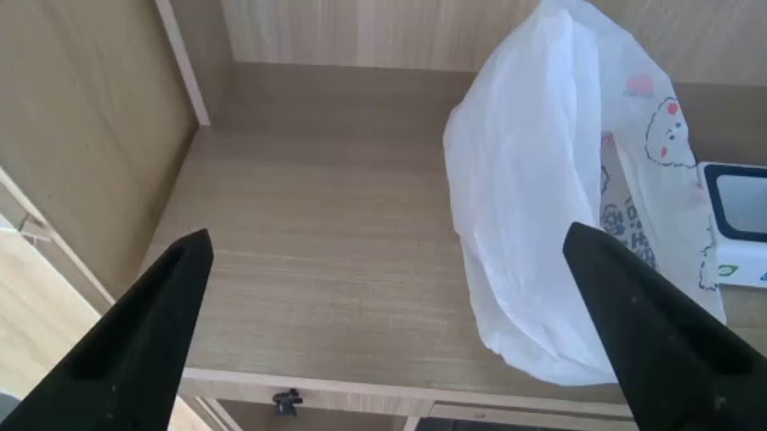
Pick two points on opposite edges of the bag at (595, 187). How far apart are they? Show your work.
Physical size ≈ 23.1 cm
Endpoints: (454, 219), (694, 165)
Size in pixels = √((694 − 454)² + (219 − 165)²) = 246 px
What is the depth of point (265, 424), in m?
0.938
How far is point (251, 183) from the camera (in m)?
0.552
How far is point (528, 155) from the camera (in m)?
0.365
